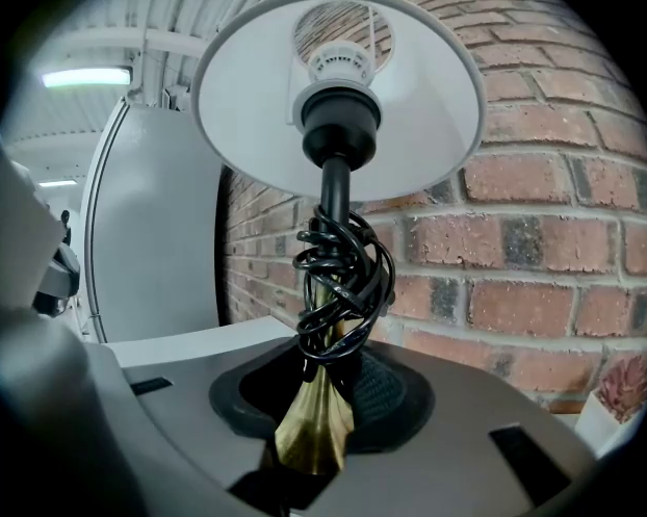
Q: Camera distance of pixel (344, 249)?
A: ~8.8 cm.
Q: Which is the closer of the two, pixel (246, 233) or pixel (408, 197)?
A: Pixel (408, 197).
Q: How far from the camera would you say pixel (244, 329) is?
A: ~28.8 cm.
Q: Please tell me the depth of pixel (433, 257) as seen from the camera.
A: ~13.7 cm.
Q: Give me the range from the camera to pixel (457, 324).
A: ~11.8 cm.
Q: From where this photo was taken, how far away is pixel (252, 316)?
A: ~46.2 cm.
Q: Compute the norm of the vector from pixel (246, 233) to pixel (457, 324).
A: ~54.2 cm.
